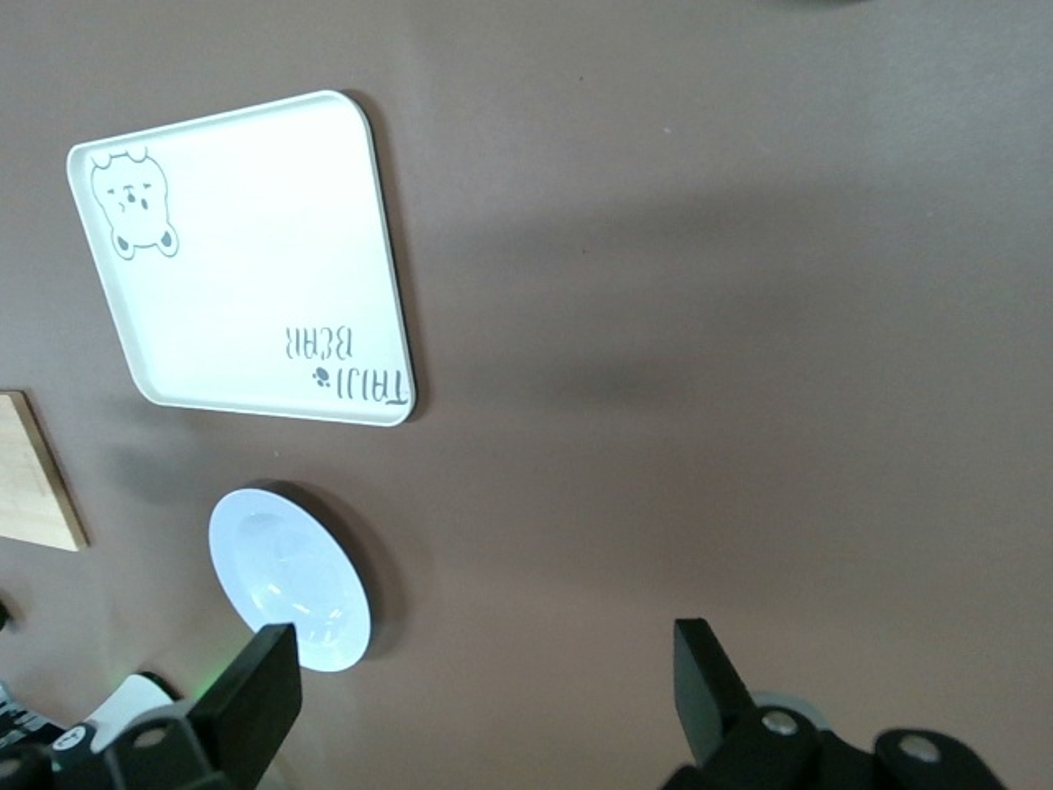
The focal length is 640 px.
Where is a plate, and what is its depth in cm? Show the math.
Position in the image: (283, 571)
Edges: (224, 499), (354, 662)
Span in pixels = sqrt((354 - 224)**2 + (662 - 499)**2) = 208 px
Real span ~ 21.8 cm
Depth = focal length * real span / span in pixels = 640 * 21.8 / 208 = 67.1 cm
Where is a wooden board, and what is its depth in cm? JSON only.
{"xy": [38, 514], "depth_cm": 92.5}
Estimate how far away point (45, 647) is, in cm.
114.4
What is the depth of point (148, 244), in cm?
62.0
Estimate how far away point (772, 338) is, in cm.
39.1
